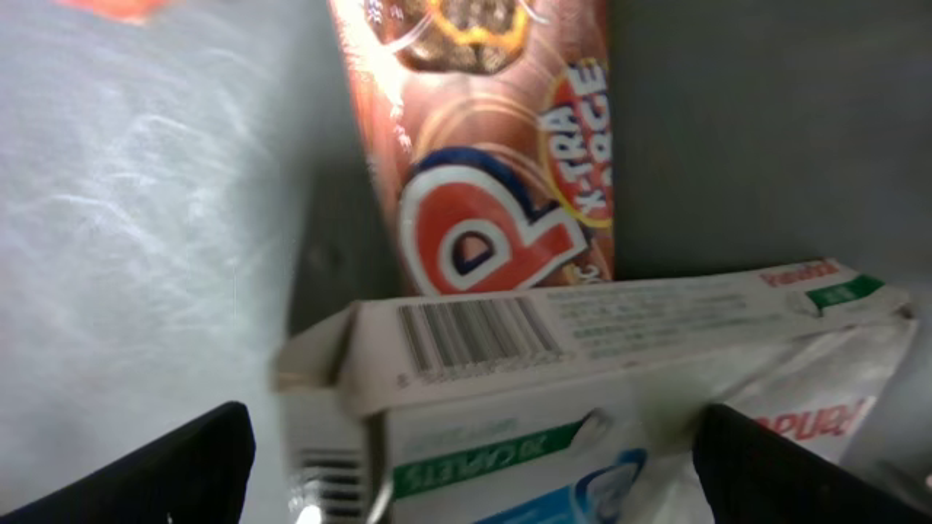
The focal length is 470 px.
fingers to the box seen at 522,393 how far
Looks like 1.2 in.
